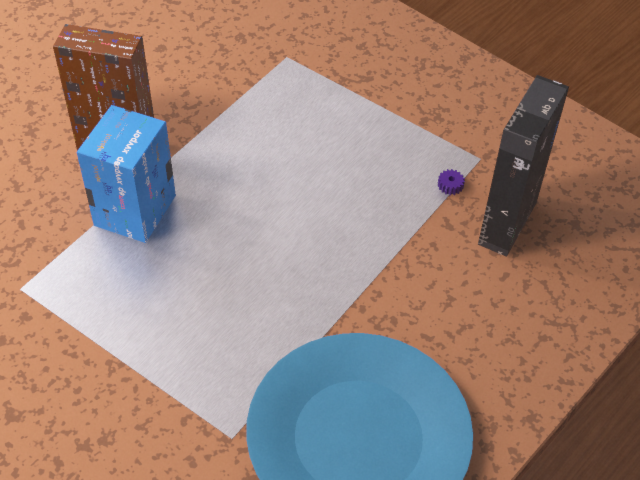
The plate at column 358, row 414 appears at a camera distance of 103 centimeters.
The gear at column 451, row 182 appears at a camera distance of 120 centimeters.
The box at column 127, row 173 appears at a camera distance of 107 centimeters.
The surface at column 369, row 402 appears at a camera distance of 103 centimeters.
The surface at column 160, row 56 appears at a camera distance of 135 centimeters.
